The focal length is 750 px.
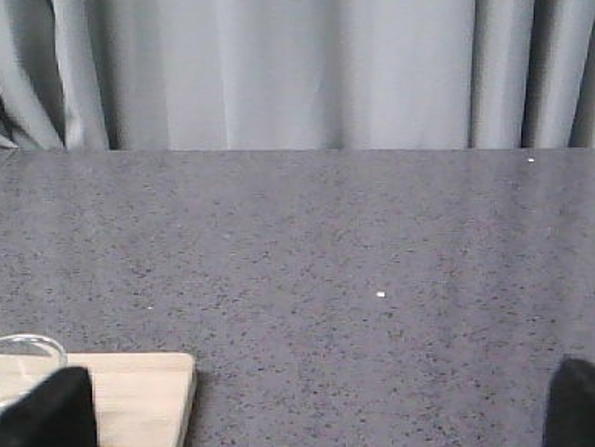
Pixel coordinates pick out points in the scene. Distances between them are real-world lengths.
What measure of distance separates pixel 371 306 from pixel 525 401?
0.120 metres

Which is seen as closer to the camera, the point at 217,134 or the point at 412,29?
the point at 412,29

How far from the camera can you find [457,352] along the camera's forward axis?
451mm

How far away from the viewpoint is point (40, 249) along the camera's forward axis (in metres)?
0.569

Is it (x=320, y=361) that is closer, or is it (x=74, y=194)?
(x=320, y=361)

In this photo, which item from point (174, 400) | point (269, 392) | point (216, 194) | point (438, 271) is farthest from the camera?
point (216, 194)

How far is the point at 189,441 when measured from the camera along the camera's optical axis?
39.5 centimetres

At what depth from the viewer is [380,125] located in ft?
2.359

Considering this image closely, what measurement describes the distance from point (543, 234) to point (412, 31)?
0.222 m

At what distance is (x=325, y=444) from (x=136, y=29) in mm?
459

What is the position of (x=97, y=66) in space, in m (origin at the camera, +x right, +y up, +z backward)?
(-0.181, 0.143, -0.694)

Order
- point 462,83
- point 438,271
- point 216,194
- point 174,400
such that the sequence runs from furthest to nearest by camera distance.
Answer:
point 462,83
point 216,194
point 438,271
point 174,400

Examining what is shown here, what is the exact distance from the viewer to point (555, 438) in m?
0.110

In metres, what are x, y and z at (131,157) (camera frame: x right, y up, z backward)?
(-0.154, 0.062, -0.707)

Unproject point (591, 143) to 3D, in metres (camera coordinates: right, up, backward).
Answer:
(0.287, 0.078, -0.725)

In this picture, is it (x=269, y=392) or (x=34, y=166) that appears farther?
(x=34, y=166)

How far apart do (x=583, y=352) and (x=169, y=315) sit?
258 mm

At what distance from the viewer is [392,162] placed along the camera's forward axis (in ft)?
2.262

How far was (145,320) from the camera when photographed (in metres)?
0.489

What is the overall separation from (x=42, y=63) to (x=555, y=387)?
658 millimetres

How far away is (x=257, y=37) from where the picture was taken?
0.668 m

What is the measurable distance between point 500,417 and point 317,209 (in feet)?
0.843

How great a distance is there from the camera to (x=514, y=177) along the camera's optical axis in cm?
66.0
